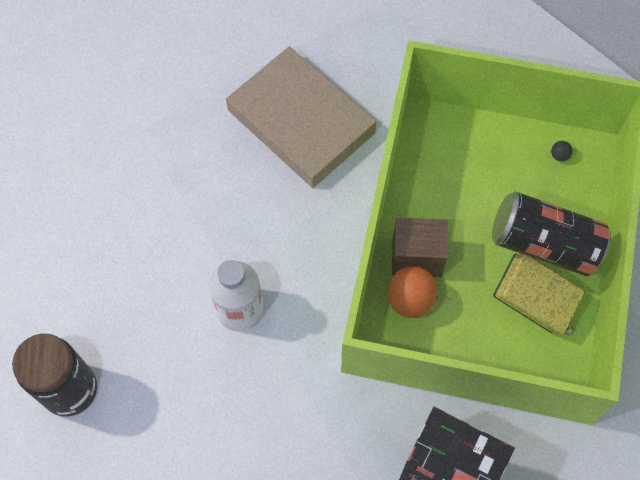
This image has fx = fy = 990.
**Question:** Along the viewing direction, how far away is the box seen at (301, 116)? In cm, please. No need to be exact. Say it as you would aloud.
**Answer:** one hundred twenty-nine centimetres

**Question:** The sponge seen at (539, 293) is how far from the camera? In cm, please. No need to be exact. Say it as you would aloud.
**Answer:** one hundred seventeen centimetres

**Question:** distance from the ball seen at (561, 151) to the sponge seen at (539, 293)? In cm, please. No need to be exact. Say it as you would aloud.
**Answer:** twenty-one centimetres

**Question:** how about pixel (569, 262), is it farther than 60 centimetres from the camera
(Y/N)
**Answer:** Y

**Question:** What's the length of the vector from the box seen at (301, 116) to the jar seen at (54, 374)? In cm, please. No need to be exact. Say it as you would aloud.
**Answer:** forty-six centimetres

